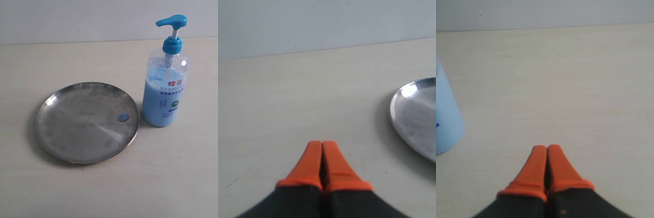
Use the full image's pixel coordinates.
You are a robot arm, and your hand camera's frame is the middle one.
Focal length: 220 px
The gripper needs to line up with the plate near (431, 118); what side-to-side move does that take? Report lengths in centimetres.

right: 18.8 cm

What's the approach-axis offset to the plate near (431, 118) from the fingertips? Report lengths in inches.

around 9.9 in

